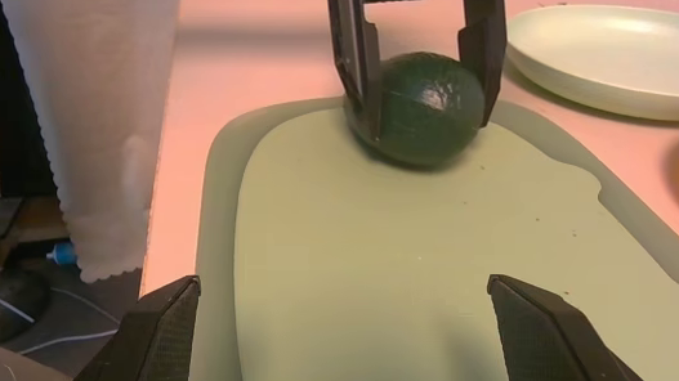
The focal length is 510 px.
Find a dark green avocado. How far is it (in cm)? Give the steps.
Pixel: (430, 95)
Endpoints: (379, 153), (460, 65)
Size in pixels = sqrt((460 - 379)**2 + (153 - 65)**2) = 120 px
Physical size ~ 6.2 cm
Distance = focal length * physical size / size in pixels = 510 * 6.2 / 120 = 26.4 cm
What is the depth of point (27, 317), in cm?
114.1
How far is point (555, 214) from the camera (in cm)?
25.9
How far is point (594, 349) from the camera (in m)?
0.092
